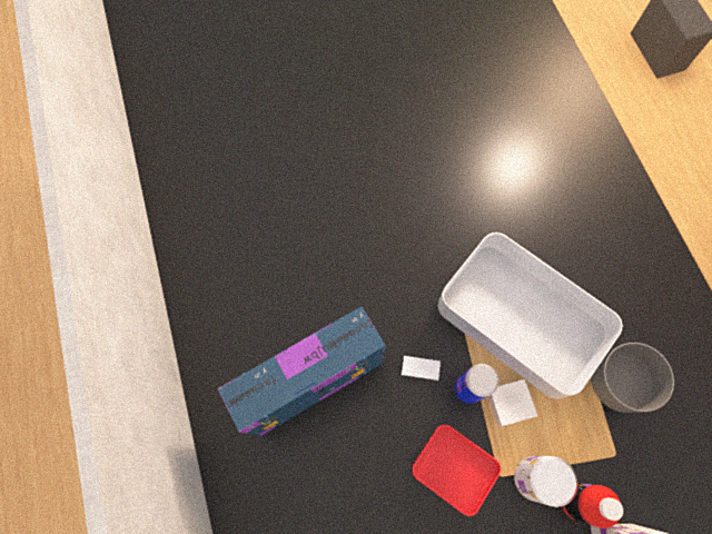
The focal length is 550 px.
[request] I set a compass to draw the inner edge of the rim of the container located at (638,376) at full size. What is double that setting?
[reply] 11 cm.
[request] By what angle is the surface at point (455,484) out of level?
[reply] 0 degrees.
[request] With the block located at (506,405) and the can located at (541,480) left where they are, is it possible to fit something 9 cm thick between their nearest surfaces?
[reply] Nope.
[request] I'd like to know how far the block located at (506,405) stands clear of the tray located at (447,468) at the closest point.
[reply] 5 cm.
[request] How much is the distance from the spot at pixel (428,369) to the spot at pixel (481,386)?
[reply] 15 cm.
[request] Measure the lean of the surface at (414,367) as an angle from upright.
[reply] 90 degrees.
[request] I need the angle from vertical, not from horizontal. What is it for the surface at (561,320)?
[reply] 90 degrees.
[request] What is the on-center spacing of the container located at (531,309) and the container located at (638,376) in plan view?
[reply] 21 cm.
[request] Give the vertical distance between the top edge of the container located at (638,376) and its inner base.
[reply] 6 cm.
